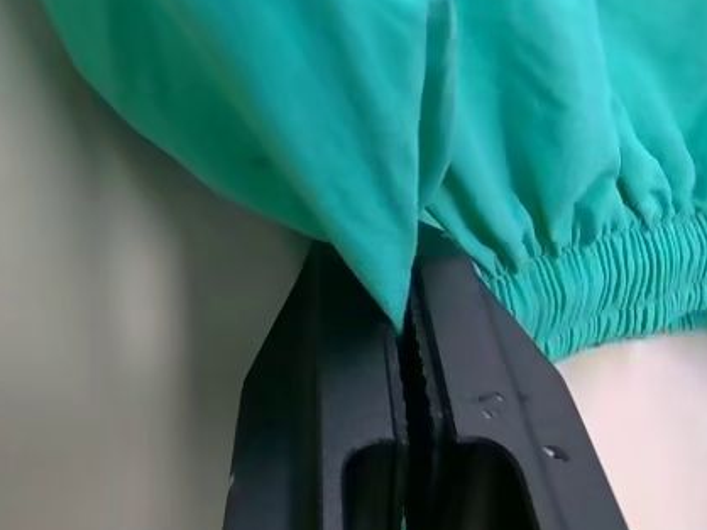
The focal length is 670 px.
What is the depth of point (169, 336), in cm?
8.3
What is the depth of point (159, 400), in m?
0.08
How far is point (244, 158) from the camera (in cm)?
7.2
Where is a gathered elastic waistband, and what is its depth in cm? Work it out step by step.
Pixel: (655, 276)
Edges: (639, 220), (648, 336)
Span in the image = sqrt((648 - 639)^2 + (336 - 220)^2) = 116 px
Actual span: about 2.2 cm
Distance = focal length * actual span / span in the image = 670 * 2.2 / 116 = 12.7 cm
